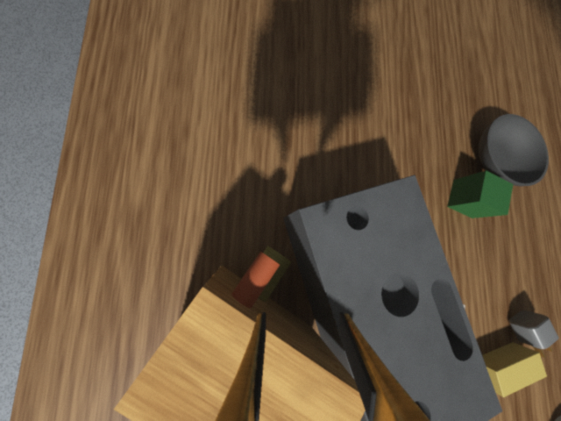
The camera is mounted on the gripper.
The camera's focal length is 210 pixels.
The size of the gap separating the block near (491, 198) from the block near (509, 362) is 0.149 m.
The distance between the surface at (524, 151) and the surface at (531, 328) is 0.216 m.
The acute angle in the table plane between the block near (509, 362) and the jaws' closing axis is 13°.
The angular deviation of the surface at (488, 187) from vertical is 90°.
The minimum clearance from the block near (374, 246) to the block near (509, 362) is 0.051 m.
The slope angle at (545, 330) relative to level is 0°.
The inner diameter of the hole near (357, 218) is 0.019 m.
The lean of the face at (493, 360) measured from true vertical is 0°.
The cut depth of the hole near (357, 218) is 0.015 m.
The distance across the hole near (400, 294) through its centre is 0.033 m.
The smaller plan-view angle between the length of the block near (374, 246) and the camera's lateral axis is 72°.
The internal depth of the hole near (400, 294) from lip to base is 0.015 m.
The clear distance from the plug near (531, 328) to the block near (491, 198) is 0.122 m.
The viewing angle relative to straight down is 13°.
